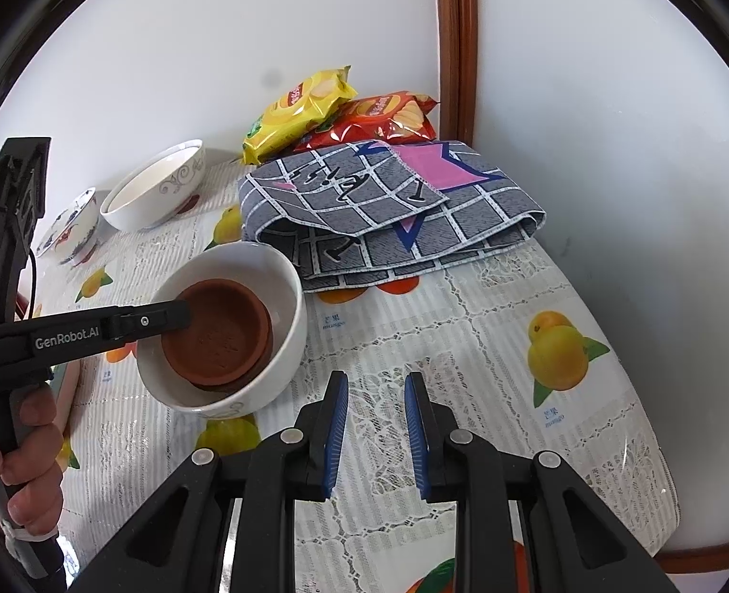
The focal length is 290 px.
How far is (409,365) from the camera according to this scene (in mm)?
192

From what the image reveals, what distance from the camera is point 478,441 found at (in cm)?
7.0

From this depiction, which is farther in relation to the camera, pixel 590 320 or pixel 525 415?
pixel 590 320

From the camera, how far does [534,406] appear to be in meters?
0.162

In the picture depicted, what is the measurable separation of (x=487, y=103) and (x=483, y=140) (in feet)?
0.250

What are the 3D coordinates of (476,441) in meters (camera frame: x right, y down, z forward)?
(0.031, 0.040, 0.071)

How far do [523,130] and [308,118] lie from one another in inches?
12.41

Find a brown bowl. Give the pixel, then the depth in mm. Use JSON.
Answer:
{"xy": [213, 332], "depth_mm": 172}

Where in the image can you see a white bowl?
[285, 334]

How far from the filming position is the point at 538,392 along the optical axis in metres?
0.168

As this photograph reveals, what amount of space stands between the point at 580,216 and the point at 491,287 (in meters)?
0.220

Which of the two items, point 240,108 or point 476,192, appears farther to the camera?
point 240,108

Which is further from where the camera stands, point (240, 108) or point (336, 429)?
point (240, 108)

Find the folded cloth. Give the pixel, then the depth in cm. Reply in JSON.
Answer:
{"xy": [394, 220], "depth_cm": 23.2}

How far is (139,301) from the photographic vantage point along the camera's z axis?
26.1 centimetres

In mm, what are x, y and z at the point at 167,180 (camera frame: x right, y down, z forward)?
(-256, -152, 298)

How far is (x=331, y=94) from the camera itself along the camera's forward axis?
0.302 m

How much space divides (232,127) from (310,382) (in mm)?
475

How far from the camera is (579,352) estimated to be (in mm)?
178

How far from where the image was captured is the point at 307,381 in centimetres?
19.4
